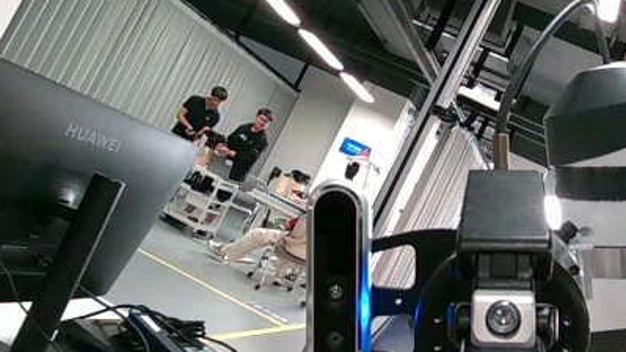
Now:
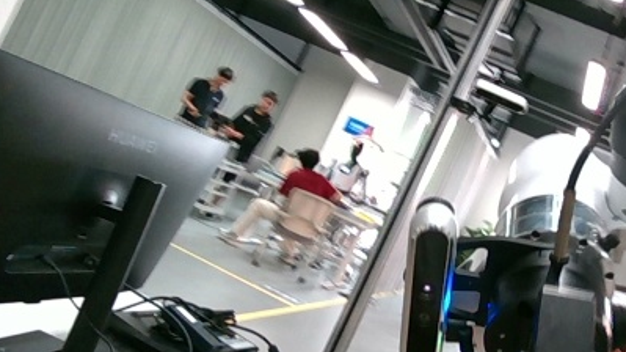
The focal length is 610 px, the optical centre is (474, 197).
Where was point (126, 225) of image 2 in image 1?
[81, 224]
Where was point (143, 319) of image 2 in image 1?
[105, 328]
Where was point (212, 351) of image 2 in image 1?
out of view
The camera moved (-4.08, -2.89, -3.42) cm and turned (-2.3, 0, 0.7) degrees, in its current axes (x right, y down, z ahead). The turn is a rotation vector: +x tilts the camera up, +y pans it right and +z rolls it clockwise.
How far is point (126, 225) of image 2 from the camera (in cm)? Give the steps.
In image 1: (81, 224)
Lens distortion: small
With the camera's turn undone = (81, 224) rotated by (2.3, 0, -0.7) degrees = (82, 204)
Parallax in x = 82 − 126 = -44 px
Pixels from centre = 82 − 474 = -392 px
Depth = (focal length × move right − pixels from centre × move ahead) / parallax = (610 × (-4.08) − (-392) × (-3.42)) / (-44) = (-2488.8 − 1340.64) / (-44) = -3829.44 / (-44) = 87.0 cm
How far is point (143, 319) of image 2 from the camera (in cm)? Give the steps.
In image 1: (105, 328)
Lens distortion: small
With the camera's turn undone = (105, 328) rotated by (2.3, 0, -0.7) degrees = (109, 307)
Parallax in x = 109 − 143 = -34 px
Pixels from centre = 109 − 474 = -365 px
Depth = (focal length × move right − pixels from centre × move ahead) / parallax = (610 × (-4.08) − (-365) × (-3.42)) / (-34) = (-2488.8 − 1248.3) / (-34) = -3737.1 / (-34) = 109.9 cm
